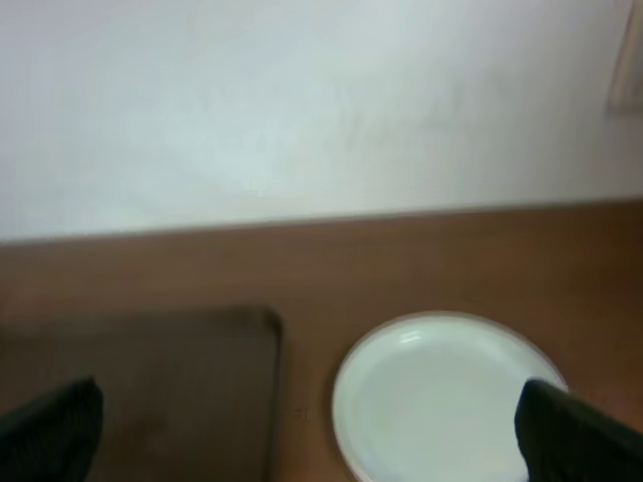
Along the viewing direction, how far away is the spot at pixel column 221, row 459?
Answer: 35.7cm
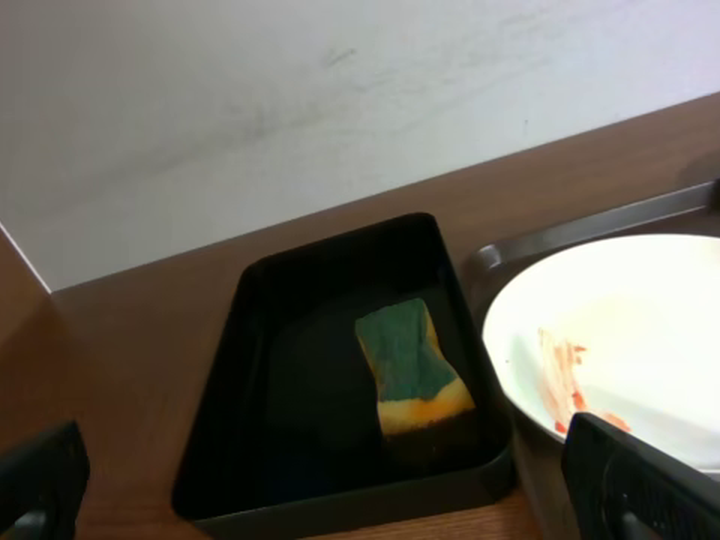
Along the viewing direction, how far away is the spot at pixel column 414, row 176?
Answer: 61.3cm
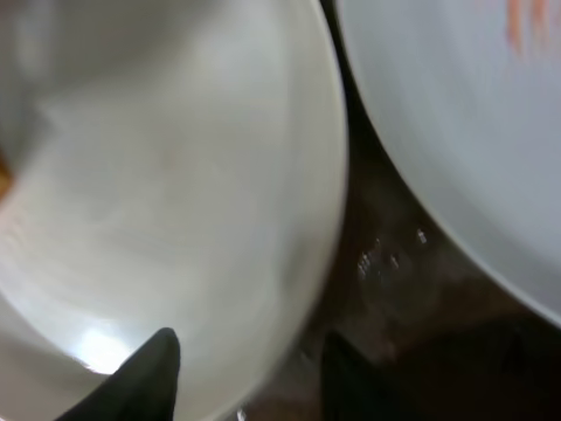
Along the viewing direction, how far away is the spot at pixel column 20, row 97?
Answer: 13.5cm
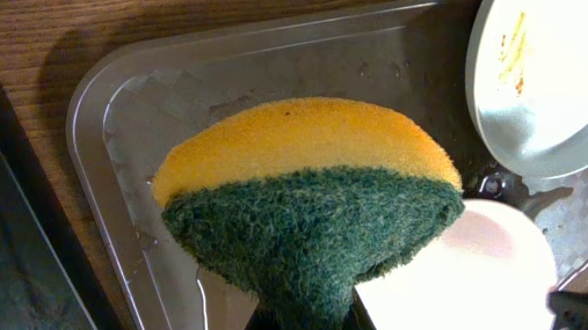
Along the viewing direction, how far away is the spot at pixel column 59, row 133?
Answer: 20.1cm
